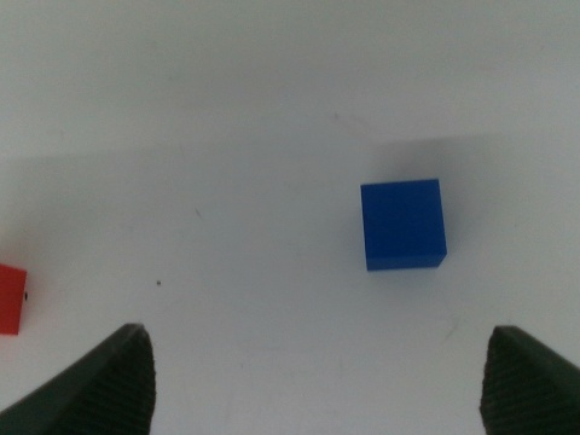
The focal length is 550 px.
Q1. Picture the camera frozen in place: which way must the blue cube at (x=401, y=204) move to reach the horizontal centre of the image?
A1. left

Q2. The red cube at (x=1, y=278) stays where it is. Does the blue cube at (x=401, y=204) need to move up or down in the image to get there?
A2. down

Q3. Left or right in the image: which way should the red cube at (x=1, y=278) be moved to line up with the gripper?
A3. right

